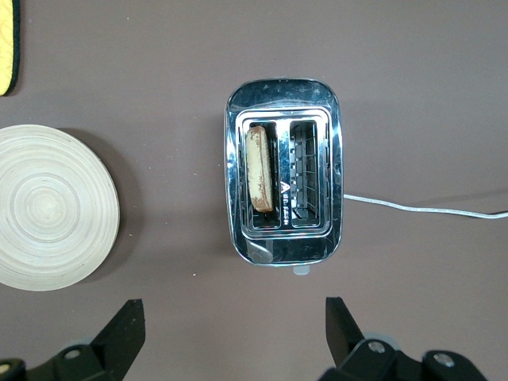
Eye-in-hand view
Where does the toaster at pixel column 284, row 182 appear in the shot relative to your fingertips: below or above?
In the shot, the toaster at pixel column 284, row 182 is above the fingertips.

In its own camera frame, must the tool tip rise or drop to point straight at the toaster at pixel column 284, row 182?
Up in the wrist-cam view.

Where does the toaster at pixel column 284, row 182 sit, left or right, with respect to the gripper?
Looks like right.

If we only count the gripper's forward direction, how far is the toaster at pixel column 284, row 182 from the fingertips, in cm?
Roughly 24.4 centimeters ahead of the tips.

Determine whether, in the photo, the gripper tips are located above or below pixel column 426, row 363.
The gripper tips appear above pixel column 426, row 363 in the photo.

